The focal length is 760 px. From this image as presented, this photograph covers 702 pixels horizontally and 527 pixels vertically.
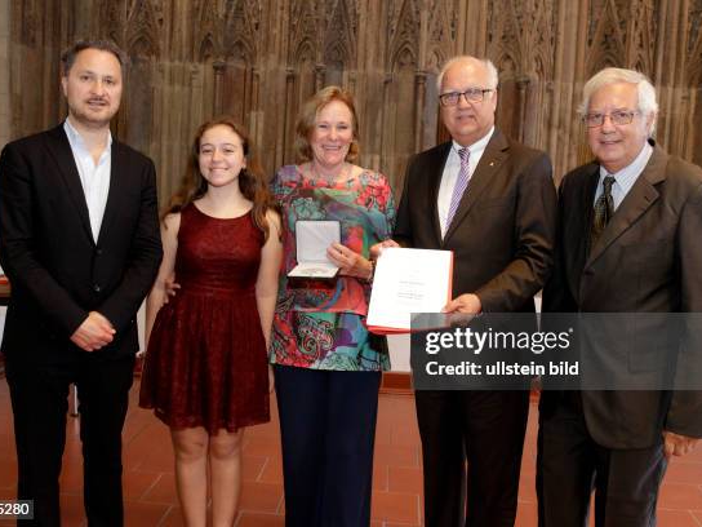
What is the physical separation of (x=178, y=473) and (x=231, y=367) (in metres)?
0.49

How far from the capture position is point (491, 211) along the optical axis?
106 inches

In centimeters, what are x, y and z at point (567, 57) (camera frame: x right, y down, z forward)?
(172, -164, 603)

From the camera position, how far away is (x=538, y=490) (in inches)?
104

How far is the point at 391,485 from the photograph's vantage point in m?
4.16

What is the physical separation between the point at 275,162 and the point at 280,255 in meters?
3.21

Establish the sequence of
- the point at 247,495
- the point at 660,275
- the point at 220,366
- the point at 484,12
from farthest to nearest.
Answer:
the point at 484,12 → the point at 247,495 → the point at 220,366 → the point at 660,275

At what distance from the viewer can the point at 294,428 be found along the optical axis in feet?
9.91

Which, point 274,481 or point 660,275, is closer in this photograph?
point 660,275

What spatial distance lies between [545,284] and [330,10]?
399 centimetres

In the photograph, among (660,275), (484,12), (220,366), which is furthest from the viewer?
(484,12)

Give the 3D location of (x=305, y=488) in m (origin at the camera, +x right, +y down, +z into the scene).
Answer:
(-0.19, 0.92, 3.07)

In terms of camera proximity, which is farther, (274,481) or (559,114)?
(559,114)

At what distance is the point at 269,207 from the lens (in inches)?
119

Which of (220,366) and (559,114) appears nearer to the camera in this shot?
(220,366)

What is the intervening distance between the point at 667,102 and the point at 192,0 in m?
3.84

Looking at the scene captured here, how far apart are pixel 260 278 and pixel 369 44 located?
11.6ft

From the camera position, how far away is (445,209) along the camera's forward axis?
2.79 meters

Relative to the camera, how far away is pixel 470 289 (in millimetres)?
2696

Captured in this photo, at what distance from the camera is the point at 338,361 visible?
2.93m

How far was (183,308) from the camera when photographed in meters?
2.93

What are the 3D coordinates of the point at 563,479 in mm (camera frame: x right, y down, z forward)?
(711, 724, 2543)

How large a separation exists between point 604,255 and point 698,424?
0.57 m
